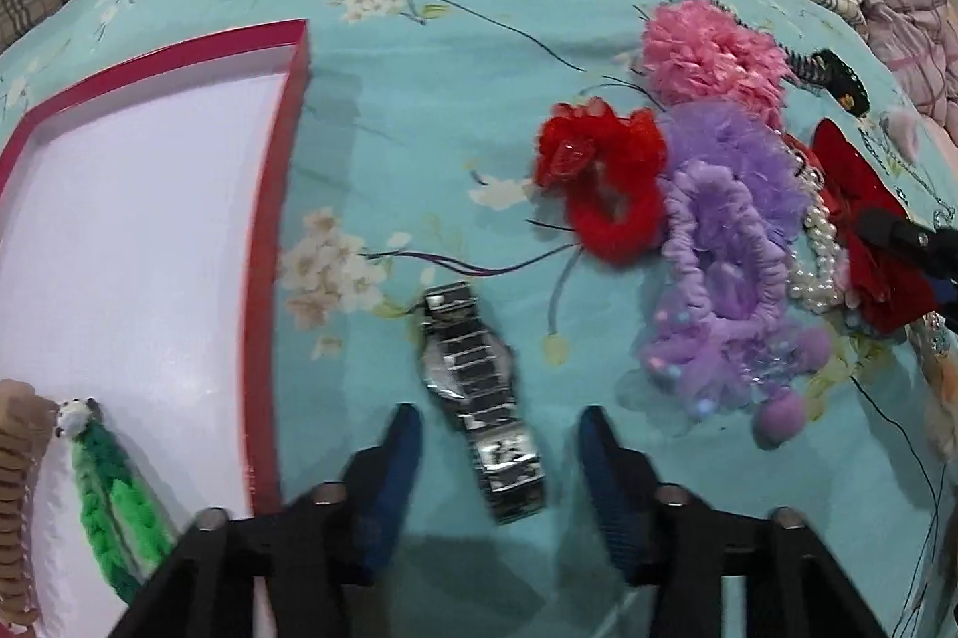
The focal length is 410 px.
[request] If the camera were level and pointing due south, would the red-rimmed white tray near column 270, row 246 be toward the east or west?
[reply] East.
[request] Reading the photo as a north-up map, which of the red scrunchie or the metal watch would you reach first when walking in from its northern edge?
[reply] The red scrunchie.
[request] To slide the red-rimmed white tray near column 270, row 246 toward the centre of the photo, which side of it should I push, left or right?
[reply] Left.
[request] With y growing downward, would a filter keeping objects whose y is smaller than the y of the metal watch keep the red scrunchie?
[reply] Yes.
